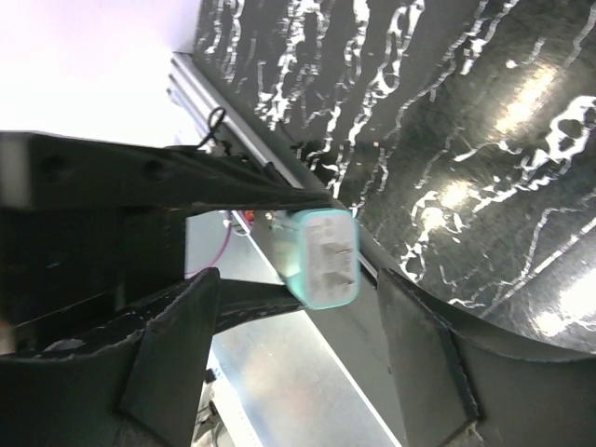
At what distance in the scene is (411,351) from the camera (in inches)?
4.12

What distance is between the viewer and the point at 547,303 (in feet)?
0.891

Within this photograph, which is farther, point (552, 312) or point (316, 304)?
point (552, 312)

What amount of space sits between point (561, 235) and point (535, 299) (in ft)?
0.176

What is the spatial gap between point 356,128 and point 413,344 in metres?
0.309

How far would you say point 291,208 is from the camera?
16.0 cm

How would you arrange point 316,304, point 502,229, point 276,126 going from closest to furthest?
1. point 316,304
2. point 502,229
3. point 276,126

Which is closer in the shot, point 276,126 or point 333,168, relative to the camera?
point 333,168

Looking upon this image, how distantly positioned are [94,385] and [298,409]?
55.5 cm

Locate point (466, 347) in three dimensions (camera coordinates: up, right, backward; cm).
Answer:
(-2.3, 3.2, -7.0)

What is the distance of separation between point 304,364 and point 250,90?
15.54 inches

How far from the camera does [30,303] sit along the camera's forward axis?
0.117m

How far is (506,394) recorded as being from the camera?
0.057 m

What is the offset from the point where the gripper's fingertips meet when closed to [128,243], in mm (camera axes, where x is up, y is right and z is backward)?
(12, -73, -7)

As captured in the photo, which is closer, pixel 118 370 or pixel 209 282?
pixel 118 370

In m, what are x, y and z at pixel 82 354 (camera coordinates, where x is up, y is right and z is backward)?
(-0.023, -0.039, -0.065)

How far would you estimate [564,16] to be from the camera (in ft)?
0.771

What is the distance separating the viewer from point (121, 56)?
2.040ft

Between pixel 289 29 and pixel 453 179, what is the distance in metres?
0.269

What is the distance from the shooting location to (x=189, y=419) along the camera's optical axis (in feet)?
0.360

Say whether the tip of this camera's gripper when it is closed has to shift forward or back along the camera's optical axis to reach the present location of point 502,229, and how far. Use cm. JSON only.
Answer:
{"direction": "forward", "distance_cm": 13.8}

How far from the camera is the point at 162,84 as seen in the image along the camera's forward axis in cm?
69.8

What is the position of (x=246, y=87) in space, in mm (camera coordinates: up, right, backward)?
(199, -78, -514)

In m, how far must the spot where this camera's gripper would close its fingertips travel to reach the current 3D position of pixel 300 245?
0.012

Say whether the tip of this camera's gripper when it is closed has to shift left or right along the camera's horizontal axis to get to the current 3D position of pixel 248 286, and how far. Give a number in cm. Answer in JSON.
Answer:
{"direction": "left", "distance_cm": 2.5}

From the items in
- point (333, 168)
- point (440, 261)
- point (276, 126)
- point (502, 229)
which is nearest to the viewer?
point (502, 229)

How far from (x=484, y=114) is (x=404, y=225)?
121 mm
